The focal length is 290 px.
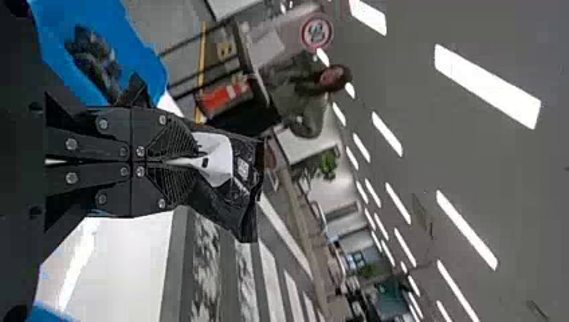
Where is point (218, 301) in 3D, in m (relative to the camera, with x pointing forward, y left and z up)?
(2.184, 0.531, -1.066)

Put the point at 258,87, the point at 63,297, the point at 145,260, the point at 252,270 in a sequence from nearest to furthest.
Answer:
1. the point at 63,297
2. the point at 145,260
3. the point at 258,87
4. the point at 252,270

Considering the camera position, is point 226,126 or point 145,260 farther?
point 226,126

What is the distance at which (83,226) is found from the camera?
39.8 cm

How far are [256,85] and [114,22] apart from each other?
1350mm

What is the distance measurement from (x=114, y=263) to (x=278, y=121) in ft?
5.93

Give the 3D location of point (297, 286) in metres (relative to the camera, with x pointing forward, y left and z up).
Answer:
(4.758, -0.142, -2.075)

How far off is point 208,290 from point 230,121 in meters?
1.25

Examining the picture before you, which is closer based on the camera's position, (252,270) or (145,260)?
(145,260)

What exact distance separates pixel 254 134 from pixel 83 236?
180.0 cm

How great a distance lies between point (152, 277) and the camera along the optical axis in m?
0.49

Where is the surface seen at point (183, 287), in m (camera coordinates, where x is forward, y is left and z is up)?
(1.842, 0.670, -0.815)

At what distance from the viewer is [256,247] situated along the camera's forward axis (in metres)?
3.64

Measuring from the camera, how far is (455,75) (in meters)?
2.78

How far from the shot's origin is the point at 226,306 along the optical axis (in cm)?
227.1

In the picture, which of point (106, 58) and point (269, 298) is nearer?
point (106, 58)

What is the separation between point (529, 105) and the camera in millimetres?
2087

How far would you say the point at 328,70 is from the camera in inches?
91.65

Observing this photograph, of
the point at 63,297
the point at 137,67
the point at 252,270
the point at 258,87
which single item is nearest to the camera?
the point at 63,297

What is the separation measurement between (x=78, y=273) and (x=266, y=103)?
1757 millimetres

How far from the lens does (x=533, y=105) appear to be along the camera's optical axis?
205.4 cm

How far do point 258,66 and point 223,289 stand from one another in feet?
5.73

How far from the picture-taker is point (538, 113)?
2052 mm
